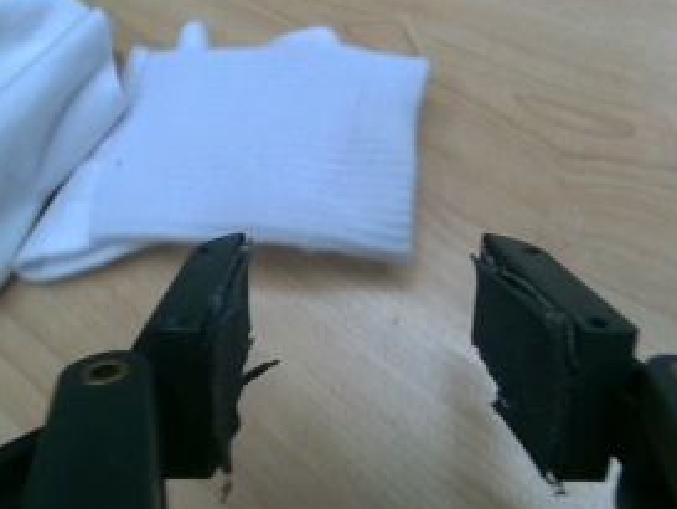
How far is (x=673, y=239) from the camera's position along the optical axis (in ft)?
0.49

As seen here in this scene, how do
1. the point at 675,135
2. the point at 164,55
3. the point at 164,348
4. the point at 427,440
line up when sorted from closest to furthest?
the point at 164,348 < the point at 427,440 < the point at 675,135 < the point at 164,55

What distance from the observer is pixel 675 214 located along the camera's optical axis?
152 mm

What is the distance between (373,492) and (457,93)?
0.411ft

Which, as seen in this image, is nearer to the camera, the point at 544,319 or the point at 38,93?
the point at 544,319

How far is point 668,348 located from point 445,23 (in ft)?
0.42

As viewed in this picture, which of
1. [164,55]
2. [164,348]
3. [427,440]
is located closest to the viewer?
[164,348]

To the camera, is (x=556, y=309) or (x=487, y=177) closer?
(x=556, y=309)

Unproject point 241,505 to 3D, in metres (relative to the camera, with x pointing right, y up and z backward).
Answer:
(-0.025, -0.064, -0.138)

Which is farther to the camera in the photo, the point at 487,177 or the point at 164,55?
the point at 164,55

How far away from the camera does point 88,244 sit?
166 millimetres

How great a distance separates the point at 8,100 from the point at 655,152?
0.20m

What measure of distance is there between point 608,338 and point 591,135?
0.11 metres

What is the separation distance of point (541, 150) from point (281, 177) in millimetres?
80

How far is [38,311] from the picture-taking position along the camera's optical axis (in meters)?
0.17

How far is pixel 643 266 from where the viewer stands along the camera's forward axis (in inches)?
5.81

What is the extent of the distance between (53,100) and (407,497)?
15.9 cm

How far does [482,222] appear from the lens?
0.16 meters

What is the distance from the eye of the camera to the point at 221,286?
0.08 meters

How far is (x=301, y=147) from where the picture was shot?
0.16 meters

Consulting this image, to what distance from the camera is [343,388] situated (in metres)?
0.15

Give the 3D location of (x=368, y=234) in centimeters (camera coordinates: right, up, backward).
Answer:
(0.8, 0.6, -15.2)

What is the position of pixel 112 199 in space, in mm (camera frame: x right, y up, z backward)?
(-71, 17, -167)
